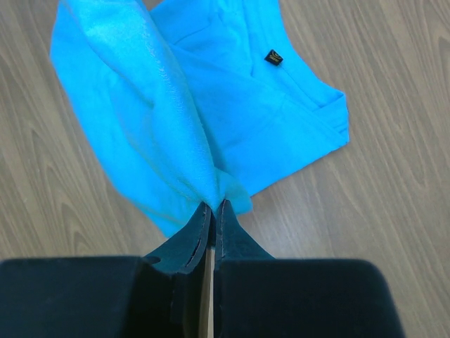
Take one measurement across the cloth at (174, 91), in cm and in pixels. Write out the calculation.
Actual size ≈ 24.2 cm
Opposite edges: (93, 148), (281, 19)
Size in the image = √((281 − 93)² + (148 − 19)²) = 228 px
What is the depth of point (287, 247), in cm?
30.4
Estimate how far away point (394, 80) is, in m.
0.294
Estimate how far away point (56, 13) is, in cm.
31.0
